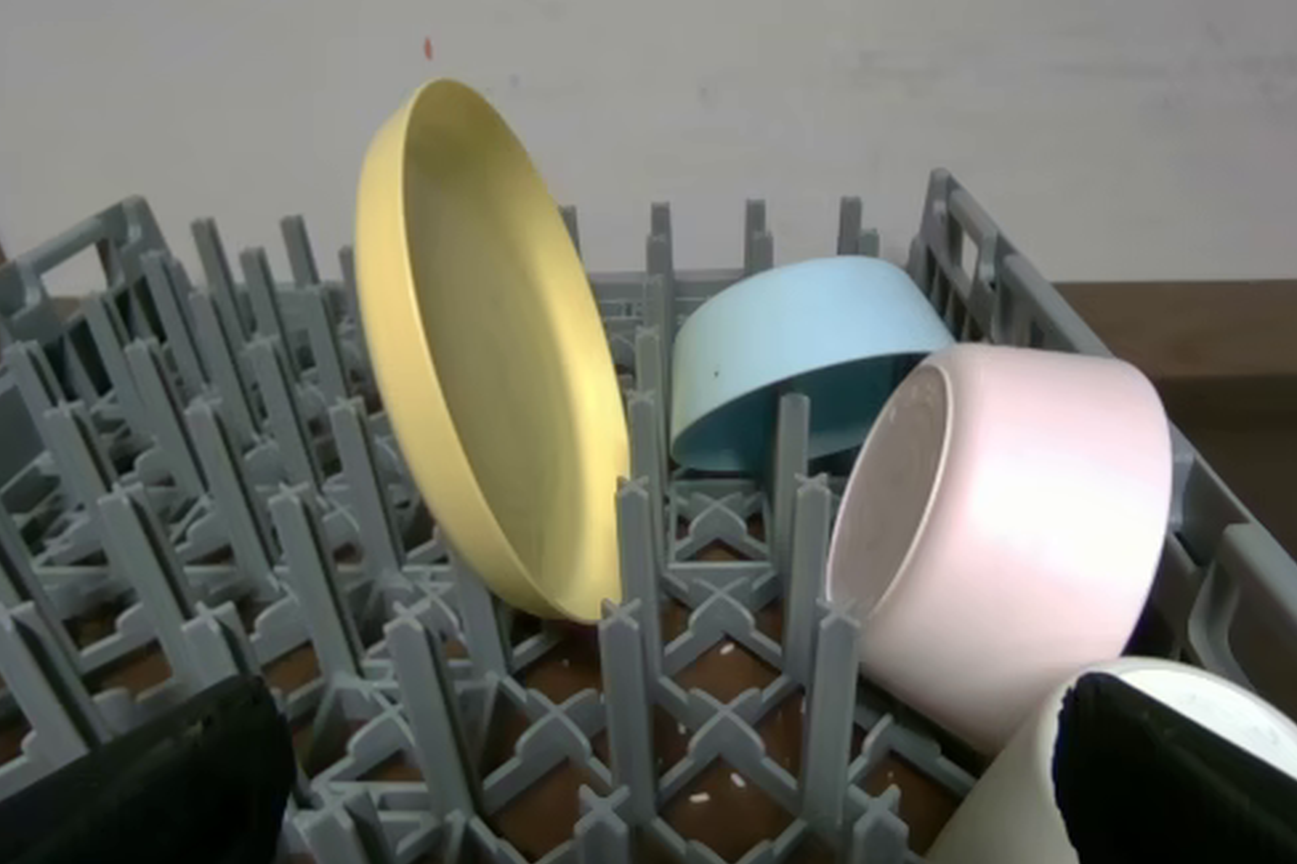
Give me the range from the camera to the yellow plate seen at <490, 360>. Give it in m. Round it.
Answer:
Its depth is about 0.32 meters.
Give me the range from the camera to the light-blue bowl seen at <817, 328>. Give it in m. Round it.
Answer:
Its depth is about 0.30 meters.
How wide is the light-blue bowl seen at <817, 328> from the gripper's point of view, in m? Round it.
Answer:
Just about 0.10 meters.
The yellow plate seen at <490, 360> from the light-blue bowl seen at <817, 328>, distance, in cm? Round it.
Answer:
Close to 12 centimeters.
